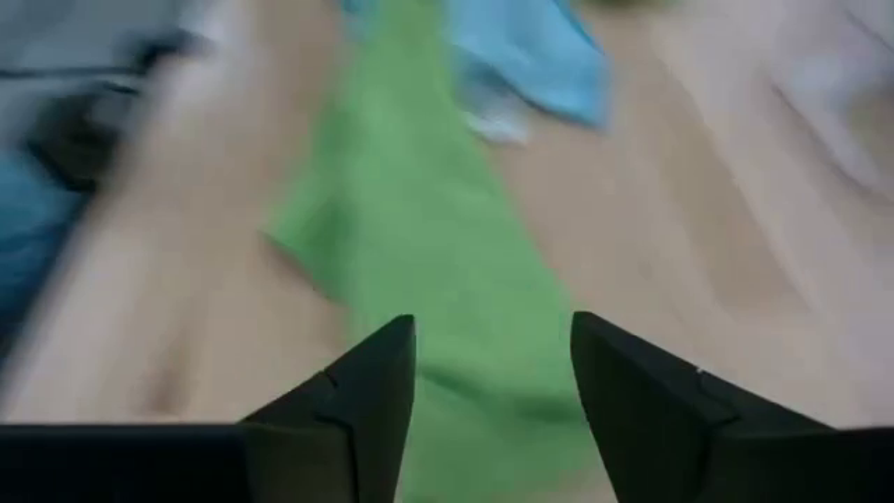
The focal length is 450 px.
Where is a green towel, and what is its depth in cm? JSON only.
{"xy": [398, 228], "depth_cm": 27.4}
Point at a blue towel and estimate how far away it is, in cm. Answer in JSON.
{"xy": [528, 53], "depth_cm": 35.0}
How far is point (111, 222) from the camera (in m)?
0.284
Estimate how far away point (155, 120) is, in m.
0.340
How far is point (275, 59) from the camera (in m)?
0.381
